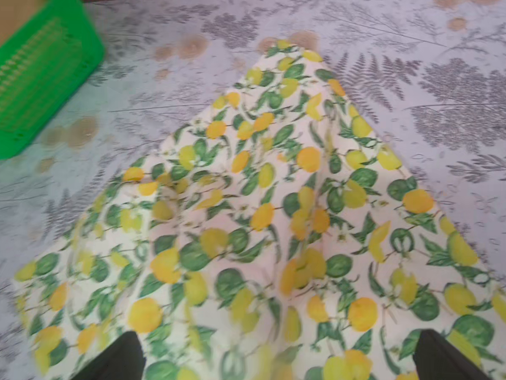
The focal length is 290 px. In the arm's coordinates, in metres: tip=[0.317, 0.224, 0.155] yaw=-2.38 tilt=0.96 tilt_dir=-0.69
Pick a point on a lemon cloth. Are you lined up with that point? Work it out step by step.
Lemon cloth: at (269, 248)
Where the gripper would land, going straight down: (311, 349)
Gap right in the image ≈ -0.027 m
Gap up in the image ≈ 0.063 m
Image right, in the arm's axes = (cos(yaw), sin(yaw)) = (cos(-2.38), sin(-2.38)) = (-0.724, -0.690)
Image up, in the arm's axes = (-sin(yaw), cos(yaw)) = (0.690, -0.724)
Move = gap right × image right + gap up × image up = -0.027 × (-0.724, -0.690) + 0.063 × (0.690, -0.724) = (0.063, -0.027) m
New position = tip + move = (0.317, 0.224) + (0.063, -0.027) = (0.380, 0.197) m
Distance to move = √(0.063² + (-0.027)²) = 0.069 m
Lined up (within 0.02 m)? 0.069 ≥ 0.02, so no
